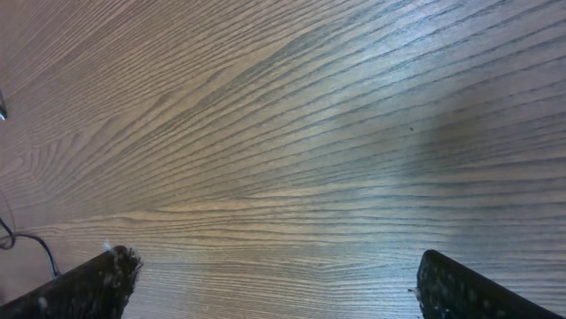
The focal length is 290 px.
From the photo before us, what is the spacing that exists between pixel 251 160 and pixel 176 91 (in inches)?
4.19

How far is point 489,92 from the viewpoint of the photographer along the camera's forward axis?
17.5 centimetres

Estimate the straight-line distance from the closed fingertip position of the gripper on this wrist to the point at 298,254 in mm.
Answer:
184

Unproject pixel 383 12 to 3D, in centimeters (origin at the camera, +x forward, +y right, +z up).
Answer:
(19.1, 6.9, 9.7)

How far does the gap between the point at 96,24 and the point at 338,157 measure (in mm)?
305

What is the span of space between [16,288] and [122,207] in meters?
0.50

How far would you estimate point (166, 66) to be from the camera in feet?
0.94

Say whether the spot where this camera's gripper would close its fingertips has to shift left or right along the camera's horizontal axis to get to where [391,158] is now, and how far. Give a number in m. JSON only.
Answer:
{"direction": "right", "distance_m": 0.082}

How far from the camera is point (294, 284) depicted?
28.0cm

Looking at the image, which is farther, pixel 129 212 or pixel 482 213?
pixel 129 212

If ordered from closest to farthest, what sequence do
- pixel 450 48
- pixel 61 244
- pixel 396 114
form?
pixel 450 48, pixel 396 114, pixel 61 244

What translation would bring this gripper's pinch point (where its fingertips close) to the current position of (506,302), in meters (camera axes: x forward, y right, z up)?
(-0.033, 0.049, 0.003)

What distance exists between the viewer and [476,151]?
186mm

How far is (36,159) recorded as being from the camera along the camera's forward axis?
454 millimetres

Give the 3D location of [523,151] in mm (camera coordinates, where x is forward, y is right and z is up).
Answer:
(175, 150, 4)

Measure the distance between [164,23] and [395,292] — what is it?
31.9cm

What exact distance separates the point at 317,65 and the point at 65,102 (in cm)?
35.7

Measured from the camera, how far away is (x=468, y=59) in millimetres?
176

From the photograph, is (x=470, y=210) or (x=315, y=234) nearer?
(x=470, y=210)

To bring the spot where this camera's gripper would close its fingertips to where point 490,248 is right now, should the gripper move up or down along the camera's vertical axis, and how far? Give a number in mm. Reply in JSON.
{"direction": "down", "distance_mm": 27}

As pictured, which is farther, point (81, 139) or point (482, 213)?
point (81, 139)

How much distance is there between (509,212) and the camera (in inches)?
7.31

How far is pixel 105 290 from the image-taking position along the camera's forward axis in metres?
0.08

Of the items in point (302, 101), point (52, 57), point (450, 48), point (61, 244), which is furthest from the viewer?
point (61, 244)

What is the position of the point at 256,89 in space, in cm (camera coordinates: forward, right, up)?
(24.6, -2.0, 5.9)

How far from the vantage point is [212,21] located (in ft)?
0.82

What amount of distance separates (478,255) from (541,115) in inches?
3.94
